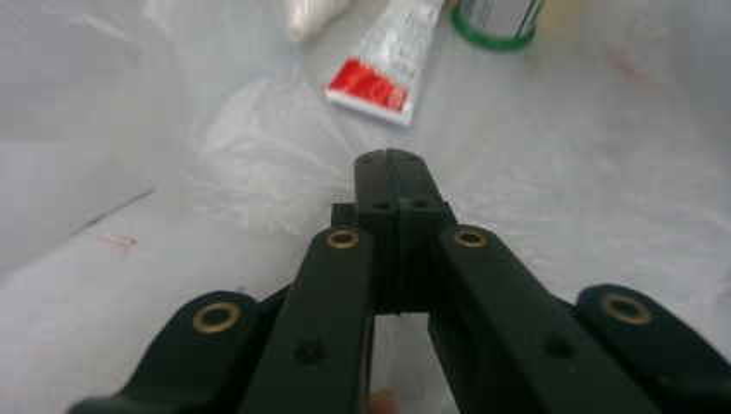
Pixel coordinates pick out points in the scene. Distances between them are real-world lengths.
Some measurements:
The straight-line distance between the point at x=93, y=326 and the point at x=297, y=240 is 5.7cm.
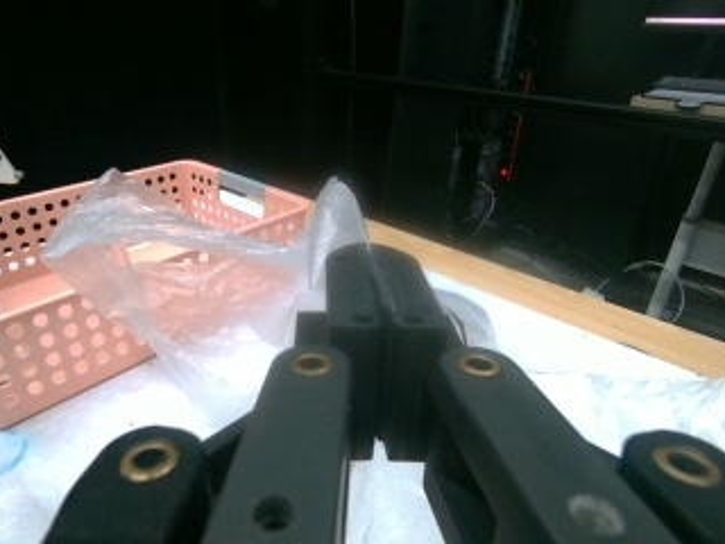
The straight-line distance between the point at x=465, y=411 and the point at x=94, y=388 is 34.4cm.
